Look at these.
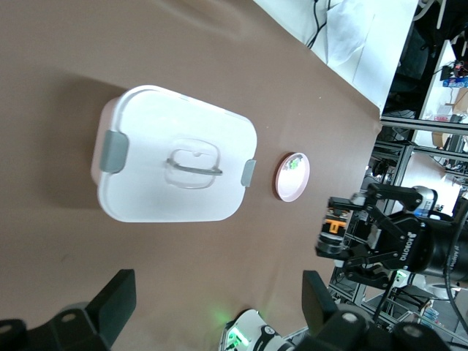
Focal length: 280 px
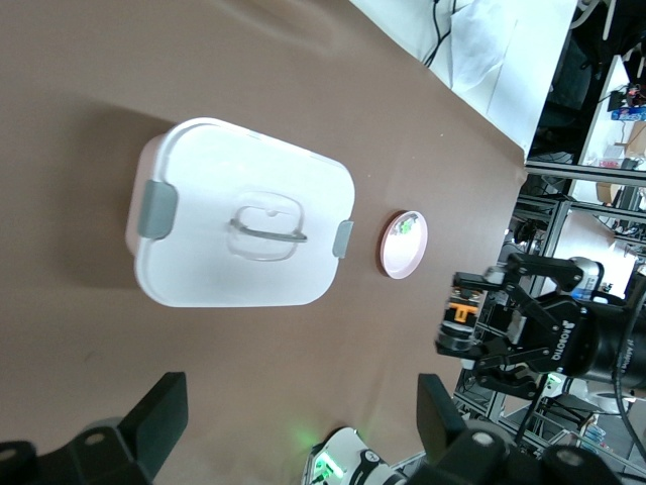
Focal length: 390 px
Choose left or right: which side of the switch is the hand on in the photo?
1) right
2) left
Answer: 2
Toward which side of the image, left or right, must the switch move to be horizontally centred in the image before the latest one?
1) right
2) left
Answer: 2
